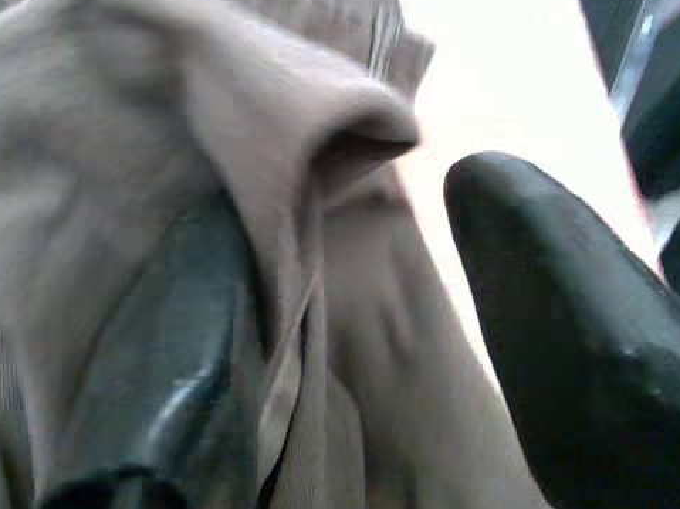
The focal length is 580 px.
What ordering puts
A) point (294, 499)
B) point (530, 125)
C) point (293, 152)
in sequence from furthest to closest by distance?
point (530, 125), point (294, 499), point (293, 152)

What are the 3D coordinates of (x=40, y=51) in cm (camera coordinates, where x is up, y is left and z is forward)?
(2.9, 4.3, 7.4)

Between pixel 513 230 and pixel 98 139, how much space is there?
0.059 m

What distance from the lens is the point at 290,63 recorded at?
6.8 cm

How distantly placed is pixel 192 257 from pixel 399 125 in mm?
38

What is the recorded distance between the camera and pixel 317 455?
9.2 cm

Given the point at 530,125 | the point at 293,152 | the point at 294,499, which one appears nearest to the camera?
the point at 293,152

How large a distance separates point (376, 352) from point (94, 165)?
0.208 ft

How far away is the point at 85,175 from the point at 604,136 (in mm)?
224

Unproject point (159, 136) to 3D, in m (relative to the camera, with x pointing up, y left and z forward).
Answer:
(0.017, 0.026, 0.078)

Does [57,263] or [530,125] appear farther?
[530,125]

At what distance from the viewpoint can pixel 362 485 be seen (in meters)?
0.102

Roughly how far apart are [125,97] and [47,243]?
0.023 metres

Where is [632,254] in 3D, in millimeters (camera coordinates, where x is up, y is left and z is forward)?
(0, -34, 69)

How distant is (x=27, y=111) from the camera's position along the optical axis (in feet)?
0.241

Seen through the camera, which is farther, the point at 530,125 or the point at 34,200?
the point at 530,125

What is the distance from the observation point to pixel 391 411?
0.108m

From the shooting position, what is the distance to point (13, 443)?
0.074 m

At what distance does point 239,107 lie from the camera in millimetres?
70

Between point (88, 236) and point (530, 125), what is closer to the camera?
point (88, 236)

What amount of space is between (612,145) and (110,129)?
0.217m

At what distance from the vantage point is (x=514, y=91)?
0.870 feet

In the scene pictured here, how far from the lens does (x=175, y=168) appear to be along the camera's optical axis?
78mm
